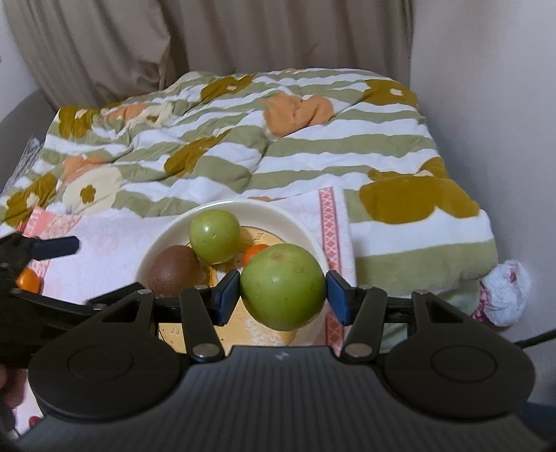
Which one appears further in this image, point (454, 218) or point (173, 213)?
point (173, 213)

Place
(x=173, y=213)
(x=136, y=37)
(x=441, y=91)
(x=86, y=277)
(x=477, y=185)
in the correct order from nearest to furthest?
(x=86, y=277) → (x=173, y=213) → (x=477, y=185) → (x=441, y=91) → (x=136, y=37)

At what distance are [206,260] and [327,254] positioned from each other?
0.124m

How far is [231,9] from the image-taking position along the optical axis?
929 mm

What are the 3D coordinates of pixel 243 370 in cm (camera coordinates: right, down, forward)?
(-0.9, 3.5, 5.0)

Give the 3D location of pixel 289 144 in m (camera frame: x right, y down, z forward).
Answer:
(0.024, -0.193, 0.710)

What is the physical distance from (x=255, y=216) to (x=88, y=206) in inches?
27.81

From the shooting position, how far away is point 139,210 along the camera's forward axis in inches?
24.43

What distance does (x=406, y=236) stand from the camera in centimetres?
38.2

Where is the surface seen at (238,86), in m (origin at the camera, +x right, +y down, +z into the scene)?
(-0.185, -0.556, 1.026)

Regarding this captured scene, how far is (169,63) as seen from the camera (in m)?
1.053

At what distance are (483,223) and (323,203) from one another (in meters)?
0.296

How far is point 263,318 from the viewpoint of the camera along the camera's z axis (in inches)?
4.86

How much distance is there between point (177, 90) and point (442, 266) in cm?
119.3

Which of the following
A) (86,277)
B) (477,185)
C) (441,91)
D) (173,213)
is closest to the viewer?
(86,277)

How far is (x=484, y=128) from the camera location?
540mm

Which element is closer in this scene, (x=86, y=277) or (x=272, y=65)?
(x=86, y=277)

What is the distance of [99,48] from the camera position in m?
0.895

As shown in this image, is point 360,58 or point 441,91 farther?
point 360,58

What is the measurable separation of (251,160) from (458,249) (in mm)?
521

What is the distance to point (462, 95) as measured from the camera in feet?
2.006

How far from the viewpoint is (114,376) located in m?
0.040

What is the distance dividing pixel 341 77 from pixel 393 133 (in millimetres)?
447
